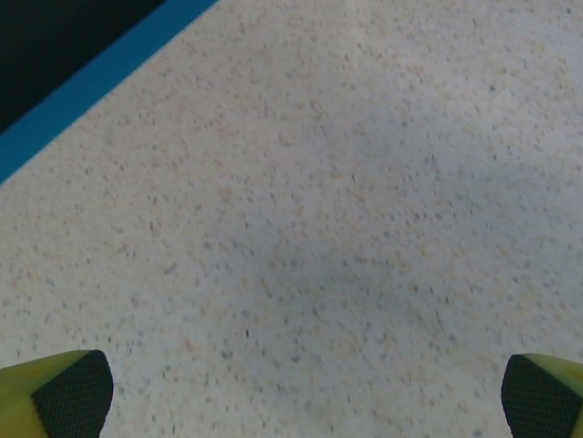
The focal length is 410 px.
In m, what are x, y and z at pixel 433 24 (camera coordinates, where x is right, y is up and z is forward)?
(0.110, 0.149, 0.314)

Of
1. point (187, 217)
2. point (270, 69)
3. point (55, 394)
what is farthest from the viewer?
point (270, 69)

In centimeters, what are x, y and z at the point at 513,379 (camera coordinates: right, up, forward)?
(4.8, -3.5, 8.7)

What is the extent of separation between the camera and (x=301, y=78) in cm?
29.6

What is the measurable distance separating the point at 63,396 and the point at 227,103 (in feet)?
0.79

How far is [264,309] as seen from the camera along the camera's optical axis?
0.22m

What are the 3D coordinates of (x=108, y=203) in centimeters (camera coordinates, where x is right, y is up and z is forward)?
(-11.5, 1.0, 25.9)

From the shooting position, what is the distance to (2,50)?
0.918 ft

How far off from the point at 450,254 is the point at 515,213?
49mm

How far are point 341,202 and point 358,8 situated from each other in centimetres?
17.7

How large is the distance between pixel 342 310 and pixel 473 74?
0.20m

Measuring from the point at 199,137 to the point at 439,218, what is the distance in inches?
6.45

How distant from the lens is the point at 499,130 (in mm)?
266

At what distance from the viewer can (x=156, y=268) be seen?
23.7 cm

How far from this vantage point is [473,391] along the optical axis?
0.648 feet

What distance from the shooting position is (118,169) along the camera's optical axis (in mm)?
270

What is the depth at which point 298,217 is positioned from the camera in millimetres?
247

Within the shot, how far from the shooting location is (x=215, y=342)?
0.710 feet

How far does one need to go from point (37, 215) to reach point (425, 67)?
27.9 cm

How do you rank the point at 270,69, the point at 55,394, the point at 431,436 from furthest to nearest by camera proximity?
the point at 270,69
the point at 431,436
the point at 55,394

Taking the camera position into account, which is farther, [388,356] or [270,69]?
[270,69]

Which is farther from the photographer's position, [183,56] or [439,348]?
[183,56]

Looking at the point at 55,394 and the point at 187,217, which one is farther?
the point at 187,217
